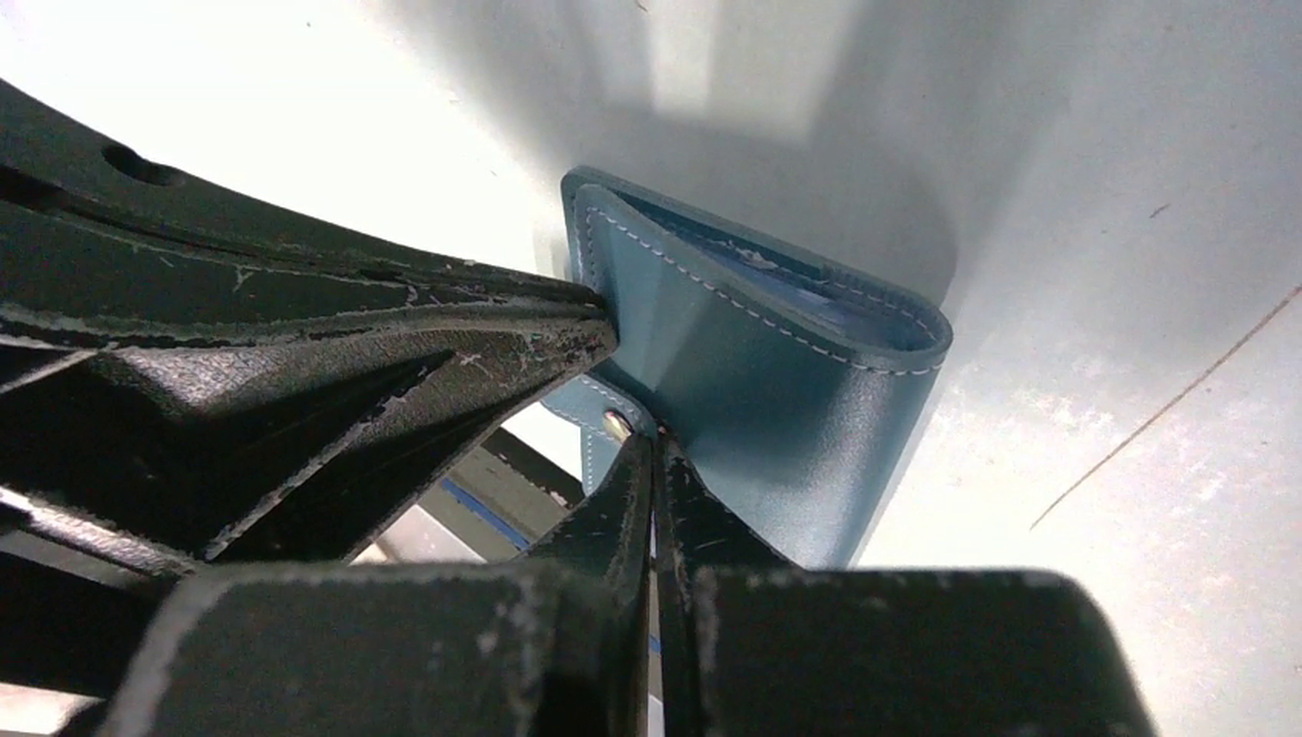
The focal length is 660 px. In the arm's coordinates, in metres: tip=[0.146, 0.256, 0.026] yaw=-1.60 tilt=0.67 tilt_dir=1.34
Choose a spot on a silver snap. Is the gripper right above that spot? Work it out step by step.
Silver snap: pixel (616, 426)
Going straight down, the gripper lands at: (694, 407)
Offset right in the image ≈ -0.007 m
Offset up in the image ≈ 0.007 m (measured in the arm's xy plane; from this camera angle, the point appears below the landing spot)
Image right, in the arm's axes = (cos(yaw), sin(yaw)) = (cos(-1.60), sin(-1.60)) = (-0.029, -1.000)
Image up, in the arm's axes = (-sin(yaw), cos(yaw)) = (1.000, -0.029)
Move = offset right × image right + offset up × image up = -0.007 × (-0.029, -1.000) + 0.007 × (1.000, -0.029) = (0.007, 0.007) m
New position = tip + move = (0.146, 0.256) + (0.007, 0.007) = (0.153, 0.263) m
Length of the move = √(0.007² + 0.007²) = 0.010 m
Lined up (within 0.02 m)? 0.010 < 0.02, so yes
